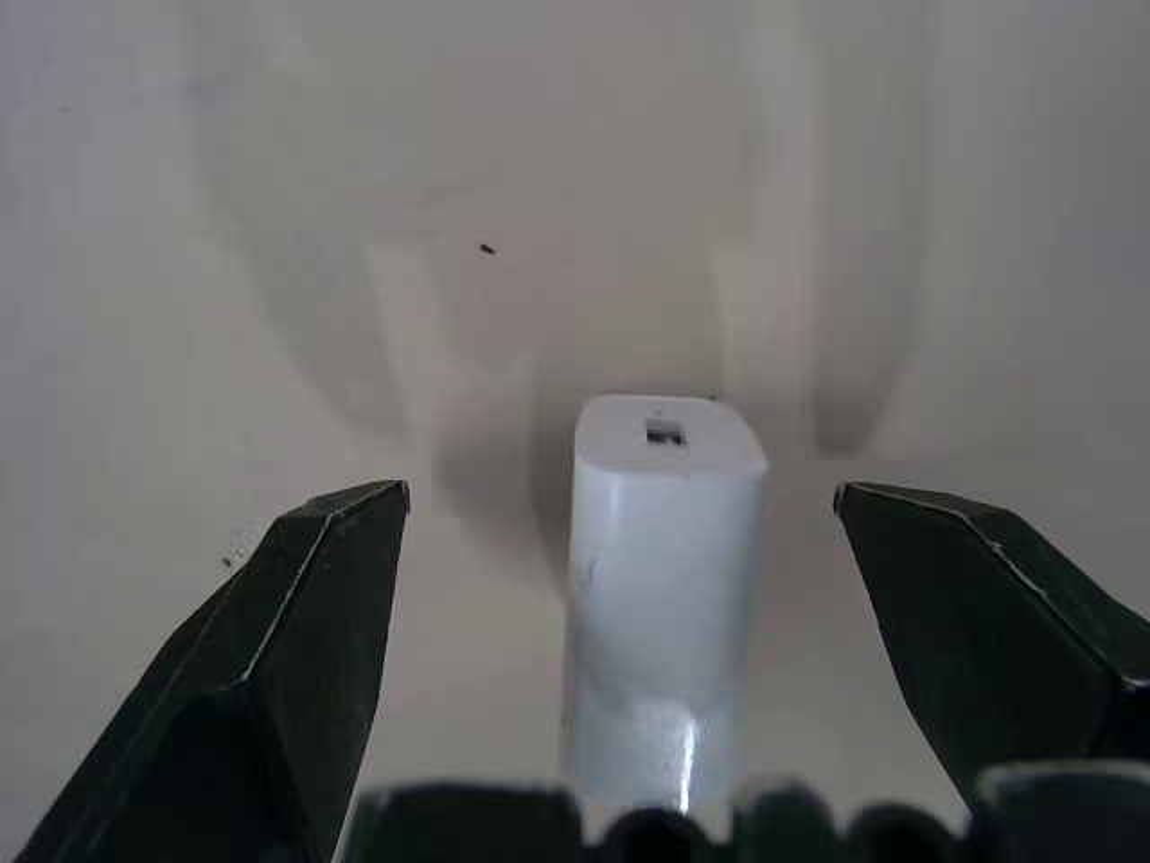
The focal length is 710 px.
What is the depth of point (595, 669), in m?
0.09
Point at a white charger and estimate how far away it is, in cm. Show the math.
Position in the image: (663, 576)
Edge pixels: (566, 599), (746, 608)
Span in the image = sqrt((746 - 566)^2 + (608 - 599)^2) = 180 px
Physical span: about 2.3 cm
Depth = focal length * physical span / span in the image = 710 * 2.3 / 180 = 9.1 cm
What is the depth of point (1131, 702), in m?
0.06
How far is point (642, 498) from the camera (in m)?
0.09
